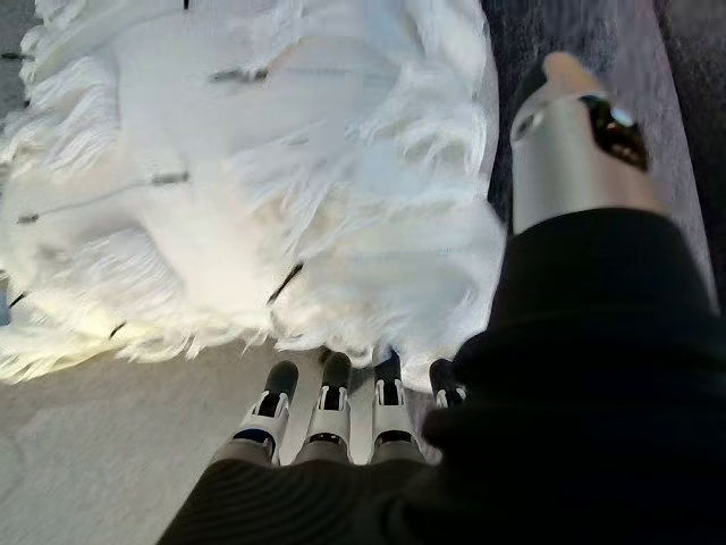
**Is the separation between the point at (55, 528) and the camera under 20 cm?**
no

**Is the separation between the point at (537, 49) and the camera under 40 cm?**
yes

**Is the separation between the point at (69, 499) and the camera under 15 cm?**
no

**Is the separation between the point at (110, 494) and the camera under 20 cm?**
no

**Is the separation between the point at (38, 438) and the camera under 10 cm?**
no

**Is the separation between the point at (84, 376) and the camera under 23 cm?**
no

